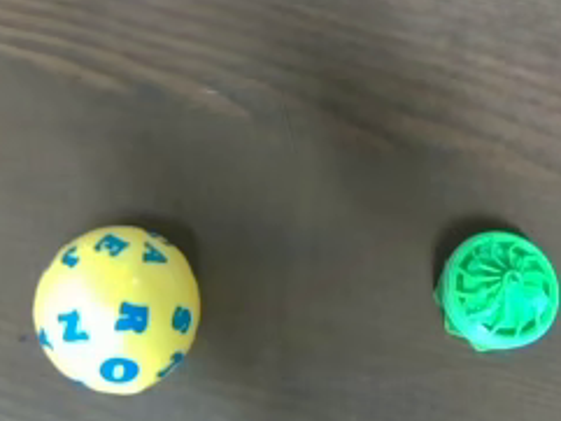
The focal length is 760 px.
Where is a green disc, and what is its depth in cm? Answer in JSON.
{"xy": [496, 284], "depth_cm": 32.7}
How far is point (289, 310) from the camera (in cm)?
34.6
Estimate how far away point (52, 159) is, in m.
0.362
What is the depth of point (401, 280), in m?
0.355
